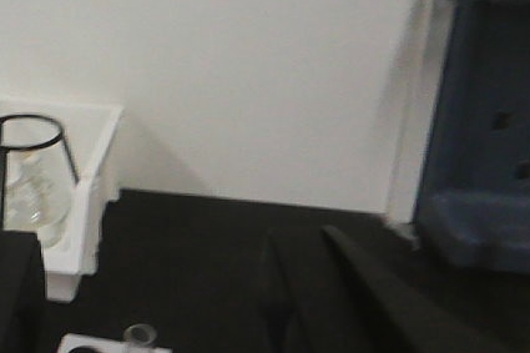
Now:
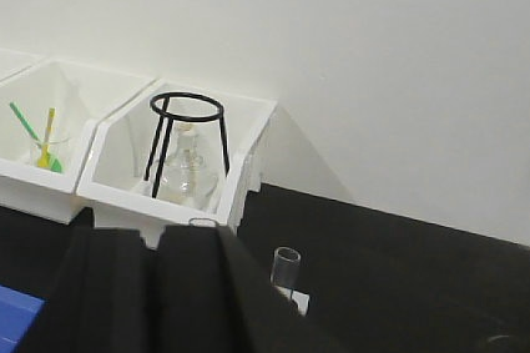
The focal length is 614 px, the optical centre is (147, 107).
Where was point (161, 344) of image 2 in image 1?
out of view
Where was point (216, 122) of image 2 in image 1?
[58, 145]
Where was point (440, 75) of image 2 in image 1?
[278, 60]
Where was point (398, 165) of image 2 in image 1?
[250, 153]
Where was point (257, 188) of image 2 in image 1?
[116, 197]
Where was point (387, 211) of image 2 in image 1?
[245, 199]
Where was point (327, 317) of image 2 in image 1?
[195, 337]
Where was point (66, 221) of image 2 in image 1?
out of view
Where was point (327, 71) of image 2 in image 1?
[169, 68]
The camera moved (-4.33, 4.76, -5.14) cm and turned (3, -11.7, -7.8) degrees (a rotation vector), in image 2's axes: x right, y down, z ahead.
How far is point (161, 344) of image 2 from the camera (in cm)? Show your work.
In image 1: out of view, so can't triangulate
Depth by eye ≈ 8.3 cm
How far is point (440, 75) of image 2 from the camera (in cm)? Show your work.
In image 1: (278, 60)
Lens distortion: small
Corrected for the turn = (278, 60) rotated by (-3, 11.7, 7.8) degrees = (420, 118)
Disparity in y = 118 - 75 = 43 px
Pixels from centre = 118 - 107 = 11 px
Depth = (focal length · move down - pixels from centre · move ahead) / disparity = (614 · 4.76 - 11 · (-5.14)) / 43 = (2922.64 - (-56.54)) / 43 = 2979.18 / 43 = 69.3 cm
